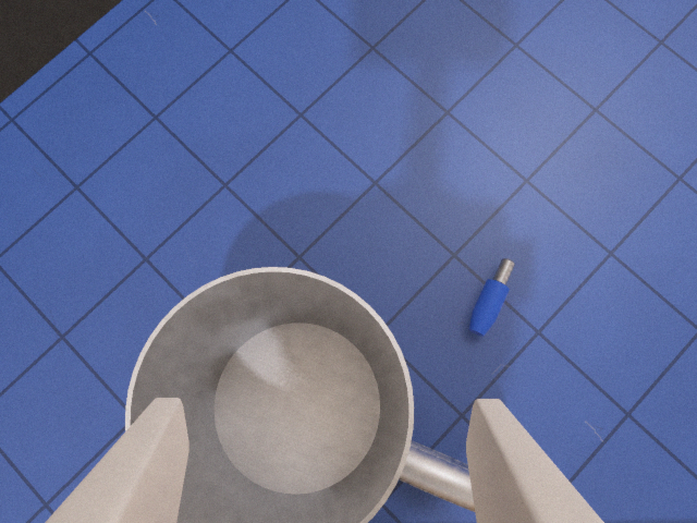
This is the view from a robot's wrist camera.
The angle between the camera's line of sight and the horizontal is 77 deg.
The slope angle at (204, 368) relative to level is 83 deg.
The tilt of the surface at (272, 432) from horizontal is 0 deg.
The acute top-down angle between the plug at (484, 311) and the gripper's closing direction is 64 deg.
